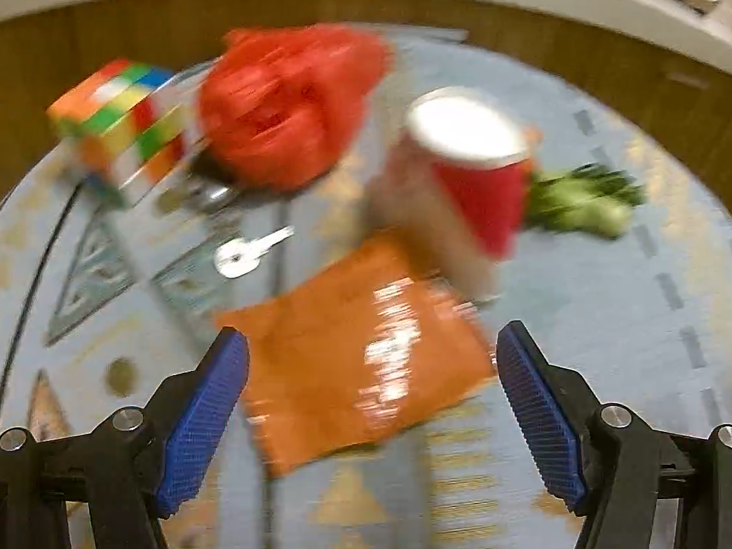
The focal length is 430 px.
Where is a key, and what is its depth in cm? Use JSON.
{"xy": [250, 252], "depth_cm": 20.7}
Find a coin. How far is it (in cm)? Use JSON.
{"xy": [122, 374], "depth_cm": 15.6}
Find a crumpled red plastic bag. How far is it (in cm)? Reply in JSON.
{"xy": [290, 109], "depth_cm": 20.6}
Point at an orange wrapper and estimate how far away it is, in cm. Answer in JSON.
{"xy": [360, 362], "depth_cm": 16.3}
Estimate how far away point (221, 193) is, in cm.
21.7
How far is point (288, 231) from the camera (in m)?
0.219
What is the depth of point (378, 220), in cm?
23.0
